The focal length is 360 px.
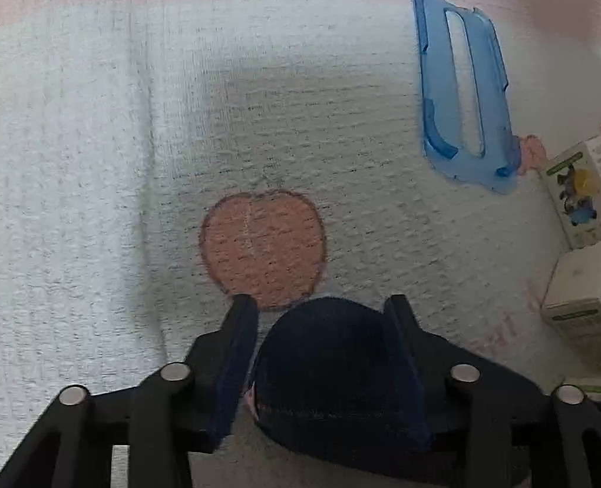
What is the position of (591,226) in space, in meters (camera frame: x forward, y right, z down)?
(0.187, 0.195, -0.008)

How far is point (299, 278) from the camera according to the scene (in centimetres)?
15.8

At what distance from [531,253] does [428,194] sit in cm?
8.4

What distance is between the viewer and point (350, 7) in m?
0.208

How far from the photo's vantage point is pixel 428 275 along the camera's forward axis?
0.569 ft

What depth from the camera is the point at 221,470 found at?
129 millimetres

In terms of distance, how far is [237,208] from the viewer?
0.524ft

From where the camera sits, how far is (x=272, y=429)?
12.5 centimetres

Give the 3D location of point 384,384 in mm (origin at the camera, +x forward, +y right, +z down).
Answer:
(132, 32, 55)

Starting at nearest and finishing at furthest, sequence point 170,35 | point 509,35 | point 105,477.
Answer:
point 105,477
point 170,35
point 509,35

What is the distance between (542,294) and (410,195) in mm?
112

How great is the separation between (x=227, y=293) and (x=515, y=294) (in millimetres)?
160

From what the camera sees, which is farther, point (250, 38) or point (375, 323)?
point (250, 38)

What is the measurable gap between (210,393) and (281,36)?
192 mm

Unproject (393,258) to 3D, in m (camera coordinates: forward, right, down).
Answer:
(0.171, 0.045, 0.007)

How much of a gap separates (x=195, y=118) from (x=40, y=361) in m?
0.135

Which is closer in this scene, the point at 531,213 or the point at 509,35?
the point at 531,213

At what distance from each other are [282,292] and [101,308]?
79mm

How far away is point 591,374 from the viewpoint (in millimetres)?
188

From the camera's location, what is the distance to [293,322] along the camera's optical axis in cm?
13.7

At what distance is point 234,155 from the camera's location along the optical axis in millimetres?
165

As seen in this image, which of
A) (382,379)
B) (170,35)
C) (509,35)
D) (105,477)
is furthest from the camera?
(509,35)

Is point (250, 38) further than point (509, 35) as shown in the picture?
No
